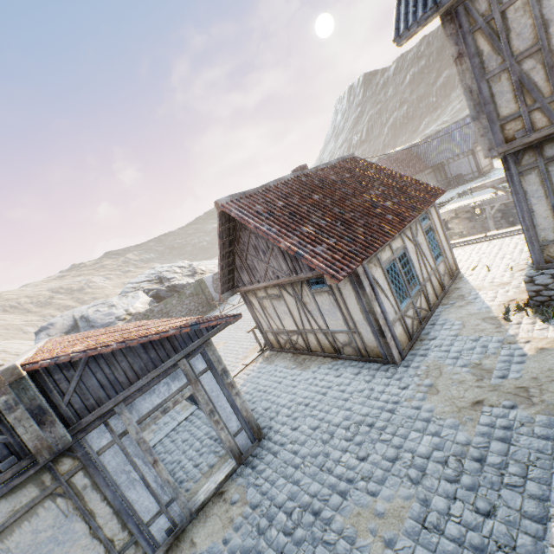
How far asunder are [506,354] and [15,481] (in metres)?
9.43

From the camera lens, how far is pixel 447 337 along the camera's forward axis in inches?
296

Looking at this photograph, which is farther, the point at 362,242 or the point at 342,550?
the point at 362,242

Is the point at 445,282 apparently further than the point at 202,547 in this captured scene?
Yes

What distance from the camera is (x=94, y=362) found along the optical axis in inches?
203

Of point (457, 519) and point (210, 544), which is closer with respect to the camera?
point (457, 519)

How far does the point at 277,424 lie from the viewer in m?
7.34

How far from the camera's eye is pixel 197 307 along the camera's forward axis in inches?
1043

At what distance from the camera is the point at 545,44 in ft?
15.6

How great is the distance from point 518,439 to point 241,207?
7.65 meters

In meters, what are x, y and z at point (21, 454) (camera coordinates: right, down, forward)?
(-4.07, 2.82, 4.41)

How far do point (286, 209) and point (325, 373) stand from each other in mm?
5105

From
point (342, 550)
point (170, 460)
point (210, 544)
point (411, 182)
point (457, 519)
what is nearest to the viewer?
point (457, 519)

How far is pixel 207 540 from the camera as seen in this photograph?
5.22 meters

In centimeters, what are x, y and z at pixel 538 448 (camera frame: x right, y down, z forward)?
(396, 260, 419)

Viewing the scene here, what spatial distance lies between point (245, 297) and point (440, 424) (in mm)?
7677

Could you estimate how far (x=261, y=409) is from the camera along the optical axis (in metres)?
8.30

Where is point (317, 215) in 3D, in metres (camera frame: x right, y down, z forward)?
(1.19, -1.81, 8.20)

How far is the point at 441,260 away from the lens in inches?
388

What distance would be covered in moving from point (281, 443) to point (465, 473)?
3771mm

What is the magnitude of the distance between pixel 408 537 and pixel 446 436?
5.94 feet

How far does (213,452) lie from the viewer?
294 inches

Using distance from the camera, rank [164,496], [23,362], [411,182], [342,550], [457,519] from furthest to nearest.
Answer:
[411,182] → [164,496] → [23,362] → [342,550] → [457,519]
